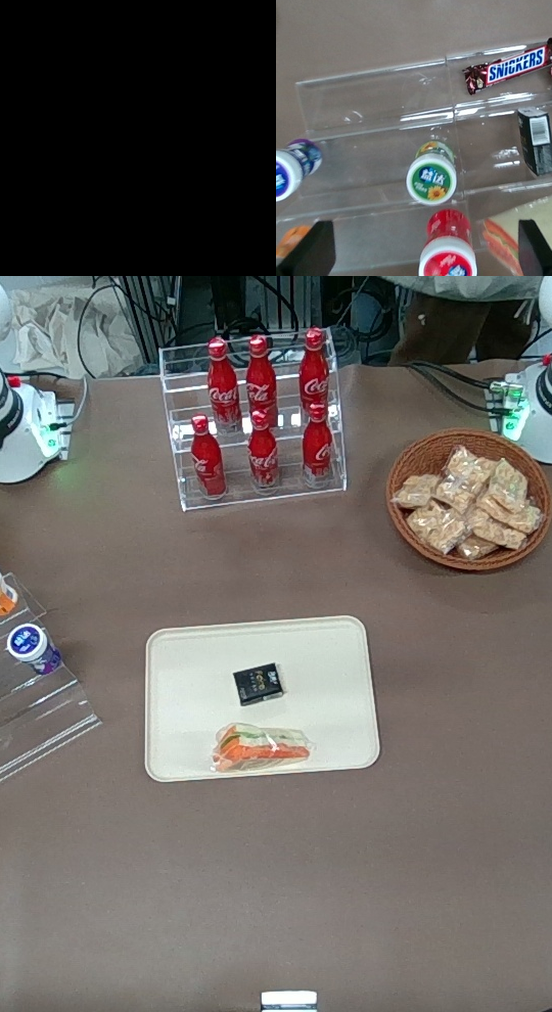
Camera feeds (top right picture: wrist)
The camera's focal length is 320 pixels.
Relative to the jaws and in their own frame, the red-lidded canister at pixel (447, 265) is 1 cm right, 10 cm down and 13 cm forward.
The approach depth from the fingertips to the green gum at pixel (431, 179) is about 18 cm.
